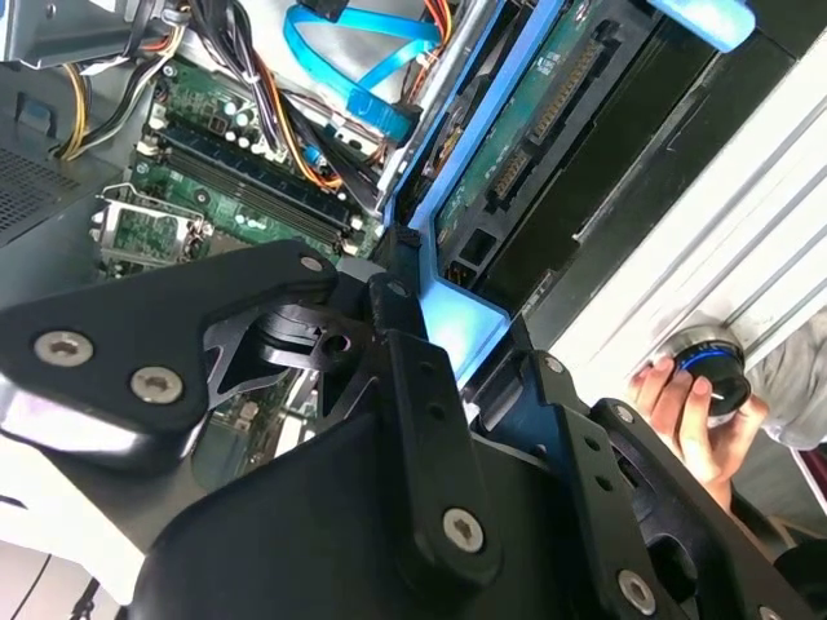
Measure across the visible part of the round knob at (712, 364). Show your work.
Real span ≈ 7.5 cm
Endpoints: (685, 328), (741, 404)
Span in pixels = √((741 - 685)² + (404 - 328)²) = 94 px
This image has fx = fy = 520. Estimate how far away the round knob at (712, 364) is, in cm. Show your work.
Depth = focal length · real span / span in pixels = 520 · 7.5 / 94 = 41.5 cm
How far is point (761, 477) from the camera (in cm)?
179.5
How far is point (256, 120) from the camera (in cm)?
33.5
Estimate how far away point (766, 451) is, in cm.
172.5
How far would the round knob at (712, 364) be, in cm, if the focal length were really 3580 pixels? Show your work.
Depth = focal length · real span / span in pixels = 3580 · 7.5 / 94 = 285.6 cm
